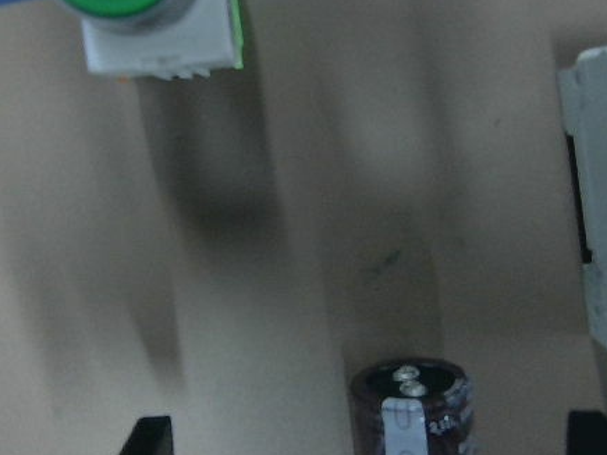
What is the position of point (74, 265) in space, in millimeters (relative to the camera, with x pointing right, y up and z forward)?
(-62, -10, 176)

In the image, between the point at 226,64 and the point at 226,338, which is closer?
the point at 226,64

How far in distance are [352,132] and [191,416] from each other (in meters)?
0.091

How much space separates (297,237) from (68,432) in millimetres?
84

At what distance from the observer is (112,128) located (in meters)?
0.170

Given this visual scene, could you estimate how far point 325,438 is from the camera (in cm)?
18.5

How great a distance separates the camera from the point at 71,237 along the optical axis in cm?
17.5

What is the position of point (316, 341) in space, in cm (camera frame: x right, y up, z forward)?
(0.4, -3.2, 18.0)

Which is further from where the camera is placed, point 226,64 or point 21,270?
point 21,270

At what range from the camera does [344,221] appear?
175 mm

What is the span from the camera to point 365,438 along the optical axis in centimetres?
16.3

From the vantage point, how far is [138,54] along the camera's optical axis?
0.431 feet

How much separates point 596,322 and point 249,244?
0.096m

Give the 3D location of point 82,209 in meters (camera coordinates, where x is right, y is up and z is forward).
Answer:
(-0.059, 0.005, 0.174)

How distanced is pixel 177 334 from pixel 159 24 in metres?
0.091

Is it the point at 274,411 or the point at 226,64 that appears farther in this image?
the point at 274,411

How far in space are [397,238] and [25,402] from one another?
0.112m

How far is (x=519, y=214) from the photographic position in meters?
0.175

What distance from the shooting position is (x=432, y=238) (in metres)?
0.176

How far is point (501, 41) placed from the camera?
0.167 meters

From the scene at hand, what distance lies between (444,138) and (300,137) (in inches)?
1.53
